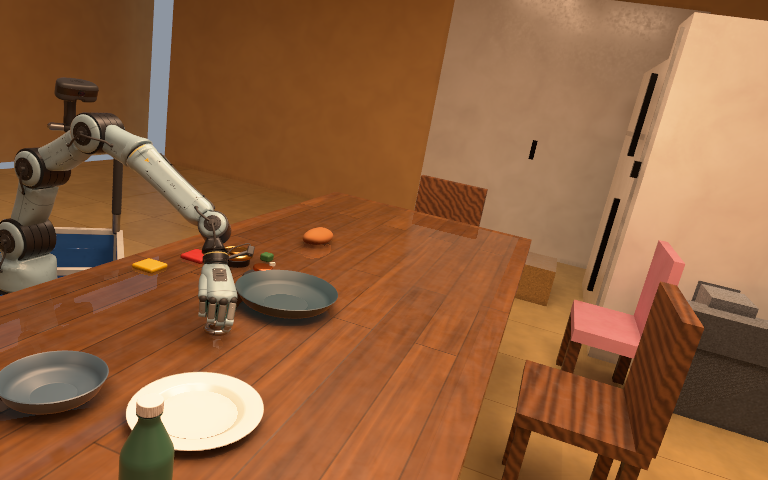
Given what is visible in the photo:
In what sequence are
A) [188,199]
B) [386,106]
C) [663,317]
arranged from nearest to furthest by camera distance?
[188,199]
[663,317]
[386,106]

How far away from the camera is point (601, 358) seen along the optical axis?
11.537ft

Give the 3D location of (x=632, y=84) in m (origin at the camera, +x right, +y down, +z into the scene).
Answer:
(2.390, -1.495, 5.124)

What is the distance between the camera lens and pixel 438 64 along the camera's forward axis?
18.699ft

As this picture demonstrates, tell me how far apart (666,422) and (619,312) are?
1.616m

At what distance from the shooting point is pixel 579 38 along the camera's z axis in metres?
5.188

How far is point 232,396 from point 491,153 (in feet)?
16.227

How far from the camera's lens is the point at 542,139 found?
5.492 m

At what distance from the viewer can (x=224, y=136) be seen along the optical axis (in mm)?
6735

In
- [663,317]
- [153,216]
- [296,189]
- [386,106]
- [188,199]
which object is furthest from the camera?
[296,189]

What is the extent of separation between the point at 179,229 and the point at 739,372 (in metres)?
4.121

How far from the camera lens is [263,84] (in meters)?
6.410

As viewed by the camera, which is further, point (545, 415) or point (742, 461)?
point (742, 461)

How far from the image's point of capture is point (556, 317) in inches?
162.35

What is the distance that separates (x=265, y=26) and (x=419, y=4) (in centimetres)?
186.7

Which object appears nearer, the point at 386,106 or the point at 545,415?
the point at 545,415

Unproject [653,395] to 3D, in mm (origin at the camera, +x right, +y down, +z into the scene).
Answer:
(865, 499, 1711)

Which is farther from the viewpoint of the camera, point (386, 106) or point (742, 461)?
point (386, 106)

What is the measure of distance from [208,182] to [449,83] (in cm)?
306.9

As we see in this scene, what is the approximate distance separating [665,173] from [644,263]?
0.562m

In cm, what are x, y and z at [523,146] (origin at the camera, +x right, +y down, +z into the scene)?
(145.8, -97.7, 556.7)

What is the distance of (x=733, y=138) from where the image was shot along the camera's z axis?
301.8 cm

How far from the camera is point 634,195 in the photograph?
3.358 meters
